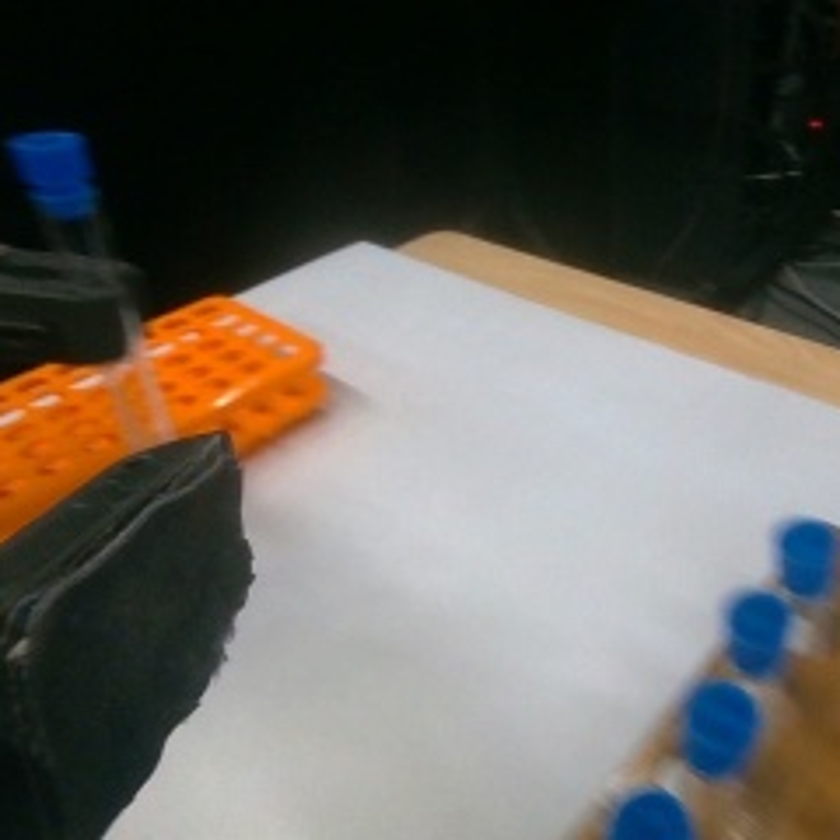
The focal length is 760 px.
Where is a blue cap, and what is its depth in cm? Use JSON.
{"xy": [806, 537], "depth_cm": 19.9}
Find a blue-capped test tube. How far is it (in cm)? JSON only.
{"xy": [47, 152], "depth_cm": 21.2}
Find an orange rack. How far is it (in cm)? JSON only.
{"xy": [12, 446], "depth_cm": 38.8}
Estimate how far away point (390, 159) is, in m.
1.441
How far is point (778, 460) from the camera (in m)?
0.418
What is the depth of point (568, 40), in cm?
153.6
